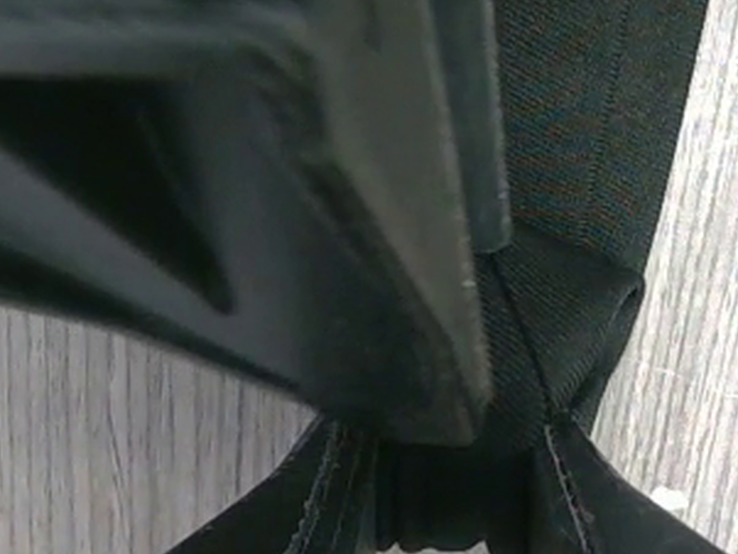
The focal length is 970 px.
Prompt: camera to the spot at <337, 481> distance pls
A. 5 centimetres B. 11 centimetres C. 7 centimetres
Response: B. 11 centimetres

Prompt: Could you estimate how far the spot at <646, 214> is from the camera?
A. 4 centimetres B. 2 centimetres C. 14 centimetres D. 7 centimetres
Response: C. 14 centimetres

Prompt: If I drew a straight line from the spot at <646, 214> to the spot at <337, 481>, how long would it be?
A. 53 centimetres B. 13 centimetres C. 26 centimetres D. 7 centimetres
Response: D. 7 centimetres

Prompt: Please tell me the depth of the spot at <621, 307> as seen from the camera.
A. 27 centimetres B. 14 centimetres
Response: B. 14 centimetres

